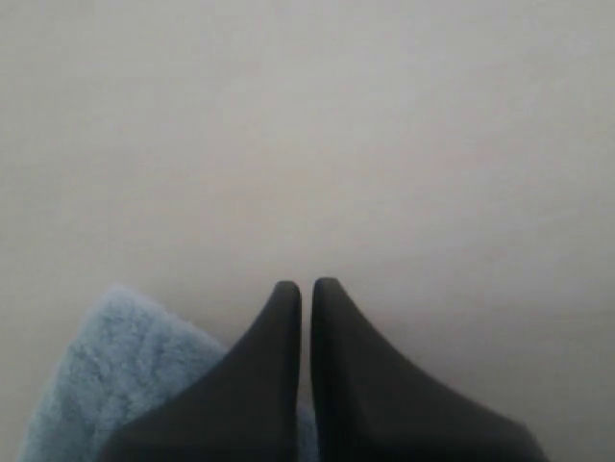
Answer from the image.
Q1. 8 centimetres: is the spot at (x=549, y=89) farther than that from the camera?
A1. yes

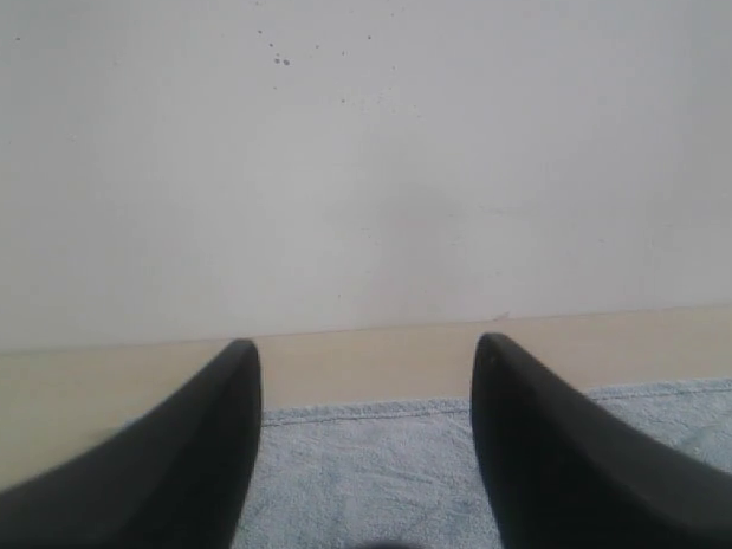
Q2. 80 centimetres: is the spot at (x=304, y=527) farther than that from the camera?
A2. no

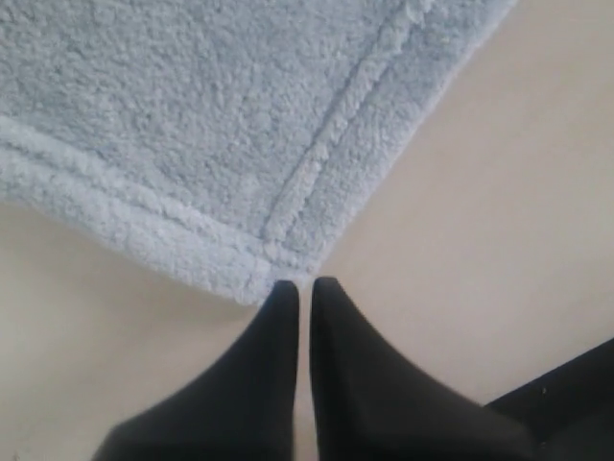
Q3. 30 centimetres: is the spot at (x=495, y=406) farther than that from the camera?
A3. no

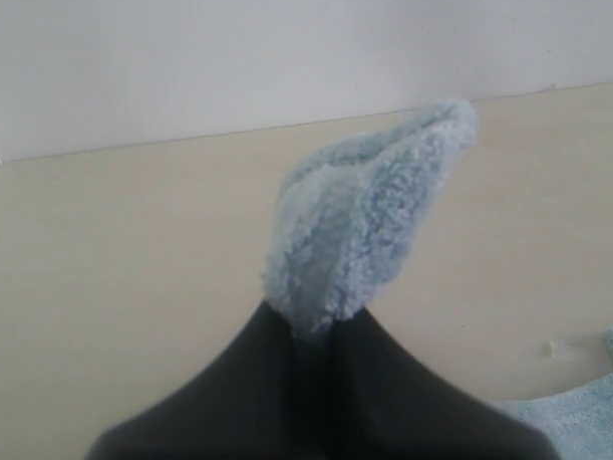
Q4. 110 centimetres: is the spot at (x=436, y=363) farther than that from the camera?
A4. no

